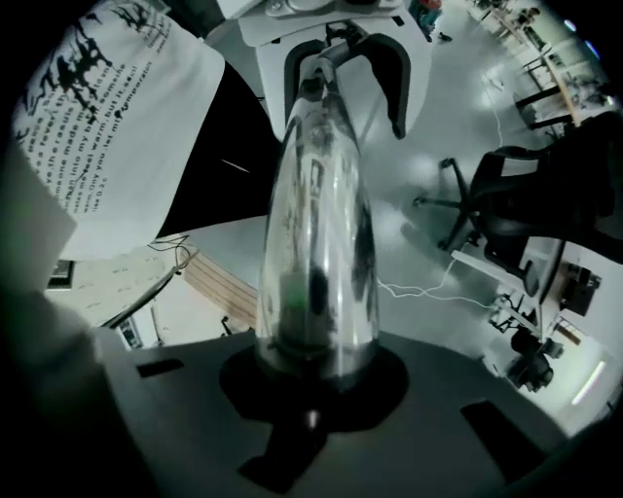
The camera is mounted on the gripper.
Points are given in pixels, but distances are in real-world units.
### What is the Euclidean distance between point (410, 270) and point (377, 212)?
Around 50 centimeters, point to point.

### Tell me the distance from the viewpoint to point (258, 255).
Looks like 105 centimeters.

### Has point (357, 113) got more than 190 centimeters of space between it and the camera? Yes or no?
No.

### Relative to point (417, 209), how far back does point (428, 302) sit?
Looks like 14 centimeters.

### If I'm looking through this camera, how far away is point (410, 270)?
Somewhere near 98 centimeters.

